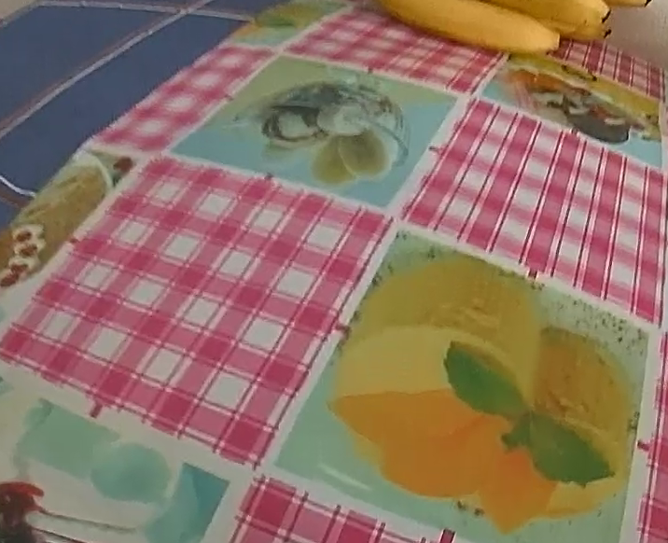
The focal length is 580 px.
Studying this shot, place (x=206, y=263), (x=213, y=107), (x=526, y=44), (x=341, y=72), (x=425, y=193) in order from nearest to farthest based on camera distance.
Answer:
(x=206, y=263) → (x=425, y=193) → (x=213, y=107) → (x=341, y=72) → (x=526, y=44)

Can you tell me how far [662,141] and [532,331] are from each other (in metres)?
0.208

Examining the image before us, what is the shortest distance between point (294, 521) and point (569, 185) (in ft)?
0.701

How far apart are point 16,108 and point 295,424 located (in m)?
0.295

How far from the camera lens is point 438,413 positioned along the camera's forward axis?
7.19 inches

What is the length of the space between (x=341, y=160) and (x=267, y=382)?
0.127 m

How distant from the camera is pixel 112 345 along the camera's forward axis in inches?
7.80

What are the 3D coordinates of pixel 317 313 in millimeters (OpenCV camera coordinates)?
(-6, 15, 210)

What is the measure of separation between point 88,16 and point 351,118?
29.5 cm

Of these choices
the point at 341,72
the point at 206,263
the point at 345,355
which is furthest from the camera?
the point at 341,72

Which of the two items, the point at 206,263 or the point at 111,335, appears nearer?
the point at 111,335

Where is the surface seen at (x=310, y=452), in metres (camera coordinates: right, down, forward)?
(-0.008, 0.056, 0.171)

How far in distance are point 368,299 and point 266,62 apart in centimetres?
20.2

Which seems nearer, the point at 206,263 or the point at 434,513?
the point at 434,513

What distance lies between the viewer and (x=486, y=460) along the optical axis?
171 mm

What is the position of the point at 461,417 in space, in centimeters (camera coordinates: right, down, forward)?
(4.2, 4.8, 18.2)

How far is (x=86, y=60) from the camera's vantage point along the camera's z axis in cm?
36.5

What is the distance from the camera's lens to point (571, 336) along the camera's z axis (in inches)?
8.18

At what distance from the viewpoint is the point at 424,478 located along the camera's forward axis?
16.6 cm

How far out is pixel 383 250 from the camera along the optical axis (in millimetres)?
232

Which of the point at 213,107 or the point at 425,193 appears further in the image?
the point at 213,107

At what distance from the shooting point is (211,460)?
16.8cm

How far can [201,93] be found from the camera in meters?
0.318
